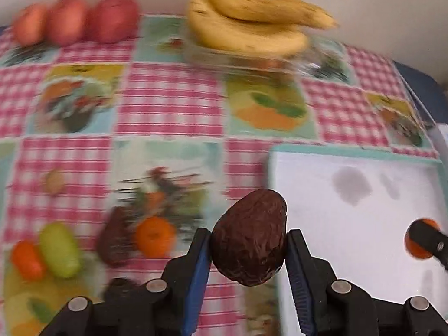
A straight line from the tangerine near column 154, row 236 to the dark brown wrinkled avocado near column 248, row 244 would be 12.9 centimeters long.
The small brown nut near column 53, row 181 and the green fruit near column 60, row 249 sit about 7.2 centimeters from each other.
The distance between the lens and the white tray near column 371, row 208 is 29.9 centimeters.
Comparing the dark brown wrinkled avocado near column 248, row 244 and the small orange near column 27, row 258, the smaller distance from the camera belongs to the dark brown wrinkled avocado.
